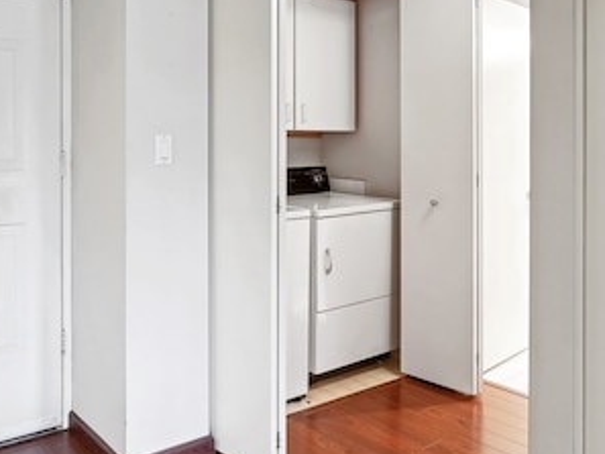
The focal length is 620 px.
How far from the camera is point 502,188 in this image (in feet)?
11.8

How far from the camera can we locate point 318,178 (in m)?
4.09

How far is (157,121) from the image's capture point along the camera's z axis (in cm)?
226

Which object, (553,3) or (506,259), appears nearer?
(553,3)

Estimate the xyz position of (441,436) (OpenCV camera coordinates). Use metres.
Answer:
(0.54, 0.87, 2.95)

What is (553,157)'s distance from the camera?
7.35ft

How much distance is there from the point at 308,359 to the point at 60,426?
127 cm

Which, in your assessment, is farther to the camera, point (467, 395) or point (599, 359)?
point (467, 395)

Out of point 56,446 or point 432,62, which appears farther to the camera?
point 432,62

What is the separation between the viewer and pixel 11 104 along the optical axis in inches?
91.9

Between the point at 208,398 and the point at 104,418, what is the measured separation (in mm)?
427

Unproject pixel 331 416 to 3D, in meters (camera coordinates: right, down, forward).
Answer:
(0.10, 0.85, 3.06)

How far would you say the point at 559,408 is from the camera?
7.59 feet

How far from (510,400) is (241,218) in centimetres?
178

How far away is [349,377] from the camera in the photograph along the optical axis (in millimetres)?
3577

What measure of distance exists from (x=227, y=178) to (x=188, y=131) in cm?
24

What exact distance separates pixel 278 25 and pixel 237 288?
1017 mm

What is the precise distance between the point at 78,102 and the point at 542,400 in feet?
6.59

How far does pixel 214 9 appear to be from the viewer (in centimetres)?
239

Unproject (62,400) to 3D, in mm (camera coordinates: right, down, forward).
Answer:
(-1054, 759, 2641)

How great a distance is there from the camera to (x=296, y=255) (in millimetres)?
3166
